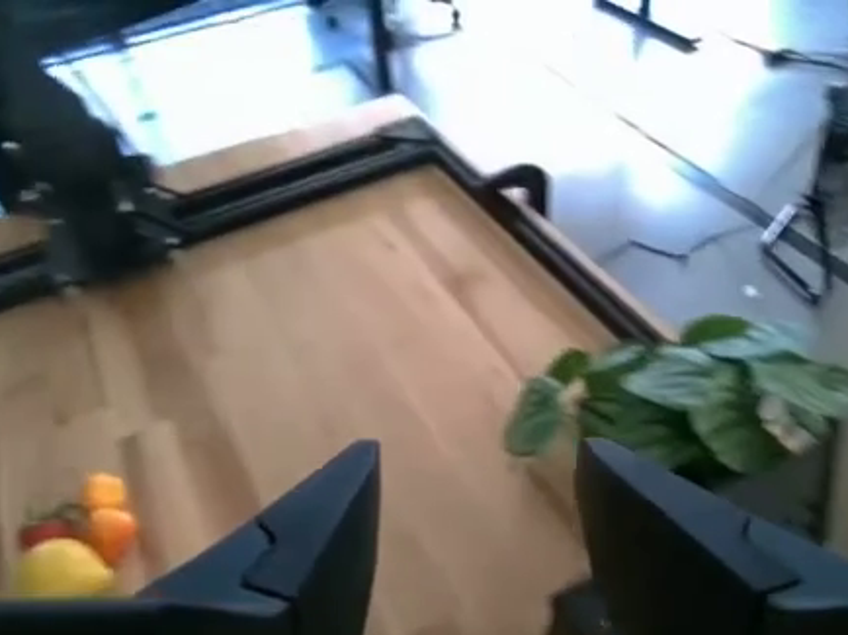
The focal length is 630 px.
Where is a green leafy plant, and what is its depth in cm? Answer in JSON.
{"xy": [704, 399], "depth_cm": 33.1}
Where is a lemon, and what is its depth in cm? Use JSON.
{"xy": [61, 569], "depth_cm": 39.5}
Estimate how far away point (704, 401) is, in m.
0.33
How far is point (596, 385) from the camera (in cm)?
41.1
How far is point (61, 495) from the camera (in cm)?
47.1
